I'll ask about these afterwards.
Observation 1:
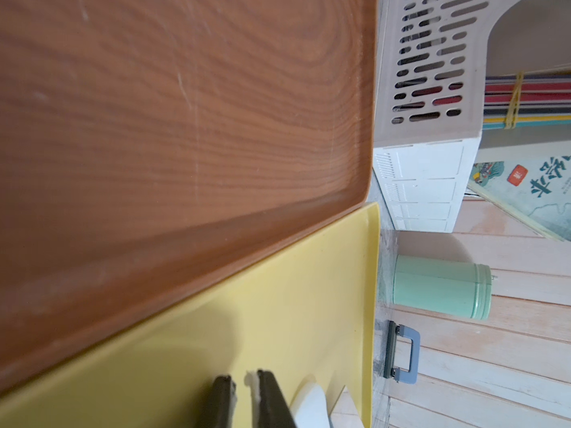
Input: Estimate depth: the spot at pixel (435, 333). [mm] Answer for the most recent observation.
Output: 686 mm.
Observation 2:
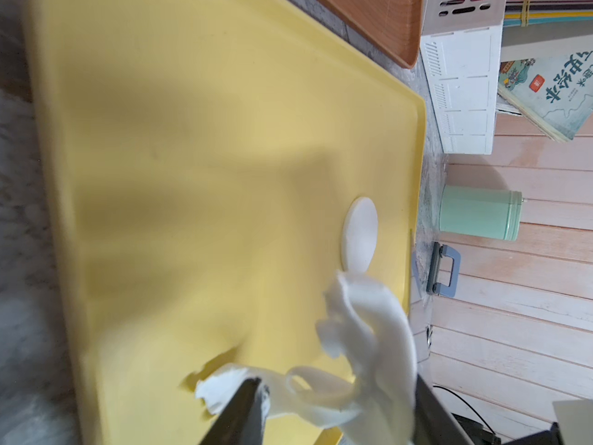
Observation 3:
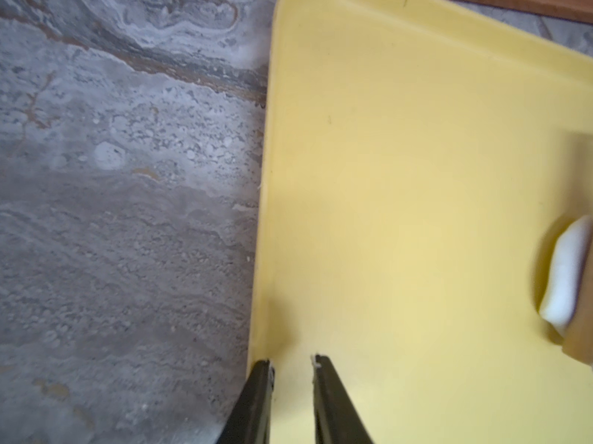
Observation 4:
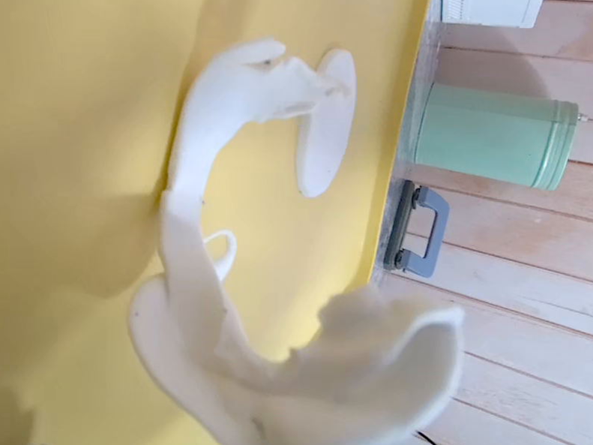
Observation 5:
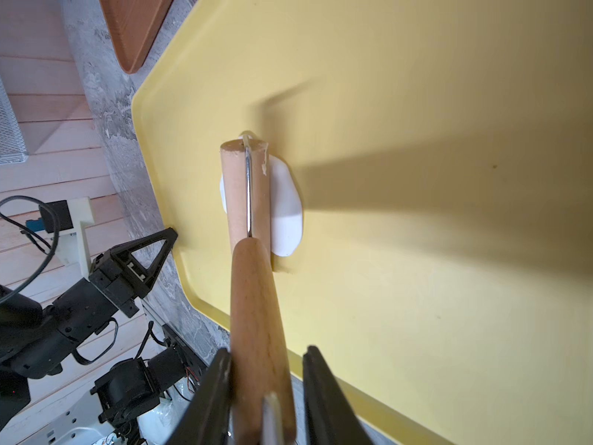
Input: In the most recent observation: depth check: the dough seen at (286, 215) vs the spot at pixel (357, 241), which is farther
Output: The dough seen at (286, 215).
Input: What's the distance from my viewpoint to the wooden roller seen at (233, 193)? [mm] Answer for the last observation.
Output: 150 mm.
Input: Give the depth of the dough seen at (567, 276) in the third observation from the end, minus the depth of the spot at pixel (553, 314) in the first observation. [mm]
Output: -466 mm.
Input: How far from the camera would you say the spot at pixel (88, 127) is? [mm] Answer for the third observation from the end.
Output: 96 mm.
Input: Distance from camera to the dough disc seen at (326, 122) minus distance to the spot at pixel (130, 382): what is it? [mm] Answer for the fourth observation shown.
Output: 98 mm.
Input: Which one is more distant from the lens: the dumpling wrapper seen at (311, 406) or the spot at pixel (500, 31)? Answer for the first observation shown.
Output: The spot at pixel (500, 31).
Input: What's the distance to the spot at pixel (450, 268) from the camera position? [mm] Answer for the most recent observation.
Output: 119 mm.
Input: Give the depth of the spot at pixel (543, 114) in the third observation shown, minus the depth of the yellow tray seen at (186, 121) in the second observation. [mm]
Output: 43 mm.
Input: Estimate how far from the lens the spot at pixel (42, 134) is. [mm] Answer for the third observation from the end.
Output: 91 mm.
